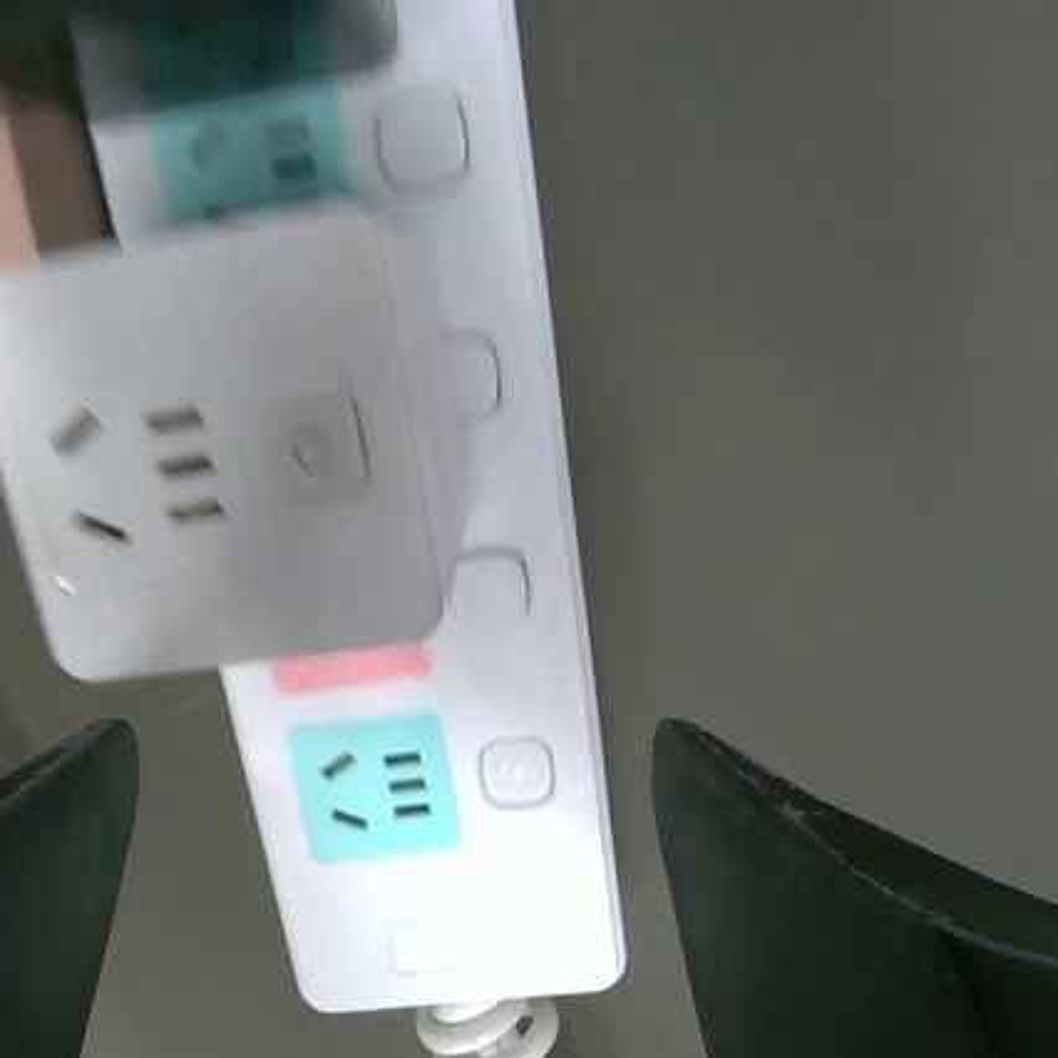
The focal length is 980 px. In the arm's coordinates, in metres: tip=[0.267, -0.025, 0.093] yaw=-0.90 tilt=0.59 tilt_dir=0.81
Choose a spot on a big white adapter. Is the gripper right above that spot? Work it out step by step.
Big white adapter: pixel (214, 408)
Where the gripper would land: (420, 630)
Error right in the picture: about -0.023 m
Error up in the picture: about 0.050 m
Picture right, in the arm's axes = (cos(yaw), sin(yaw)) = (cos(-0.90), sin(-0.90)) = (0.622, -0.783)
Picture up, in the arm's axes = (-sin(yaw), cos(yaw)) = (0.783, 0.622)
Move = error right * picture right + error up * picture up = -0.023 * (0.622, -0.783) + 0.050 * (0.783, 0.622) = (0.025, 0.049) m
New position = tip + move = (0.267, -0.025) + (0.025, 0.049) = (0.292, 0.024) m
Length of the move = sqrt(0.025^2 + 0.049^2) = 0.055 m
Lined up (within 0.02 m)? 0.055 >= 0.02, so no
